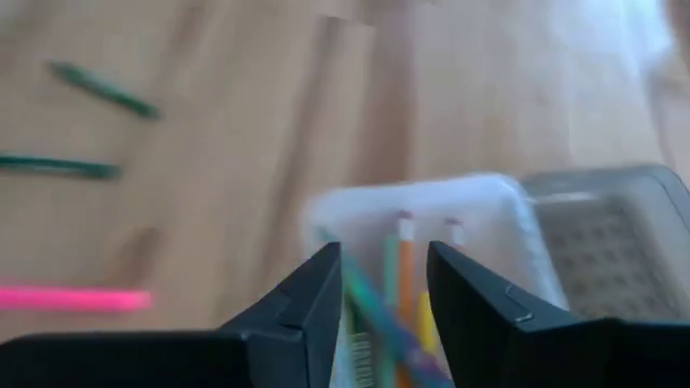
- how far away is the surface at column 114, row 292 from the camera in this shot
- 18.0 cm
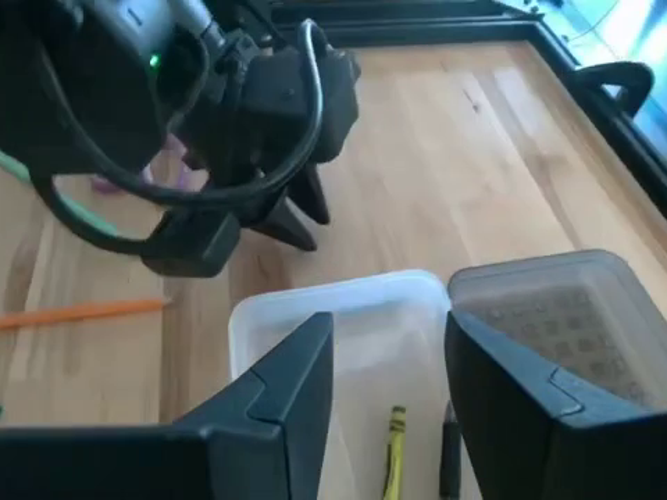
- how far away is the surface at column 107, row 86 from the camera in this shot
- 15.4 cm
